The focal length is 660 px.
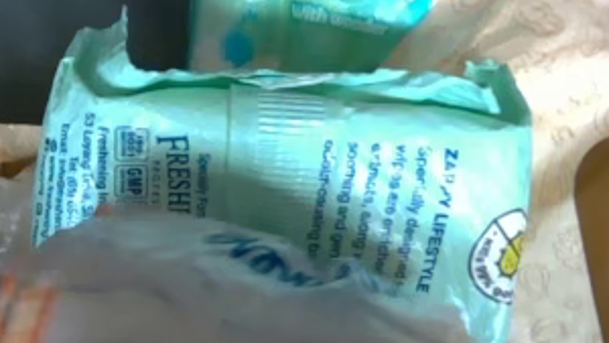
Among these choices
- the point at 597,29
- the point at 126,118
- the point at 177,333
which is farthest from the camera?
the point at 597,29

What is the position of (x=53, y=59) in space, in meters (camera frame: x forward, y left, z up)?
(0.144, 0.056, 0.025)

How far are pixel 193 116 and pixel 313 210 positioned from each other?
0.019m

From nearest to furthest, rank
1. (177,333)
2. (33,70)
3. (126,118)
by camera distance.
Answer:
(177,333) → (126,118) → (33,70)

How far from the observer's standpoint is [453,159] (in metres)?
0.088

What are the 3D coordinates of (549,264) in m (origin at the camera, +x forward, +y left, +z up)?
(0.113, -0.039, -0.016)

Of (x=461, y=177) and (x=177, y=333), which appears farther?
(x=461, y=177)

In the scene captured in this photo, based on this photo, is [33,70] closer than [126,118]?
No

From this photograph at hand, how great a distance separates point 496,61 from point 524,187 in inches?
0.96

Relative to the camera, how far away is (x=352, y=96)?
3.47 inches

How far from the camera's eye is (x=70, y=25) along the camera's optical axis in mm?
144

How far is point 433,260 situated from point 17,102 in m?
0.104

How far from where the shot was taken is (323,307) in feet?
0.211

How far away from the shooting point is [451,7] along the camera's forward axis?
11.7 centimetres

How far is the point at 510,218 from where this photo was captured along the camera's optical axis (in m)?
0.091

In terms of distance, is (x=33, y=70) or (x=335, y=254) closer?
(x=335, y=254)

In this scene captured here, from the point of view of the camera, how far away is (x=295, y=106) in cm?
8.5

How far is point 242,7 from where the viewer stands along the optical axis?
116 millimetres

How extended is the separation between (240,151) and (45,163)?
0.026m

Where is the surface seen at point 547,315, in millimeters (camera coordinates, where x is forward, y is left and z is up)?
(114, -39, -24)

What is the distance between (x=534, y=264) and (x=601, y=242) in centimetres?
1.0

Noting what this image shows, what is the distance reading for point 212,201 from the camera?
0.084m
